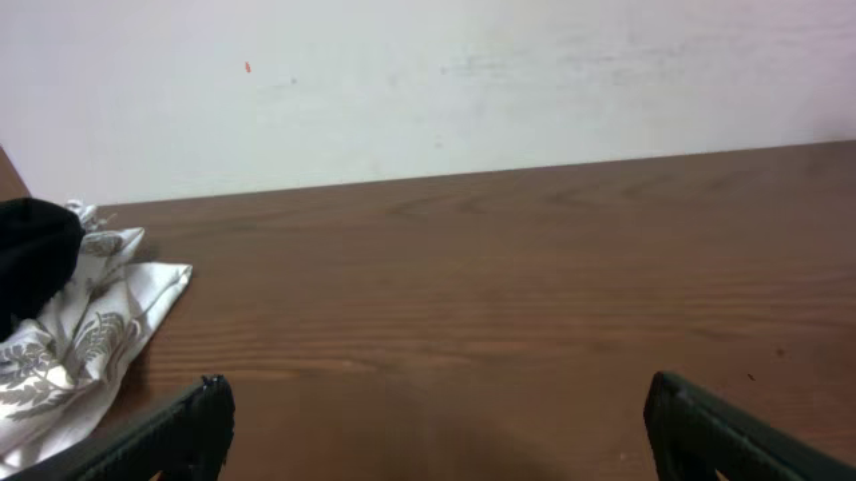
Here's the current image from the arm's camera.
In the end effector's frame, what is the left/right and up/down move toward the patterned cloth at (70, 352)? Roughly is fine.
It's 268 mm to the left and 142 mm down in the gripper's frame.
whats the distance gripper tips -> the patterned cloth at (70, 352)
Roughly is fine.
352 mm, roughly.
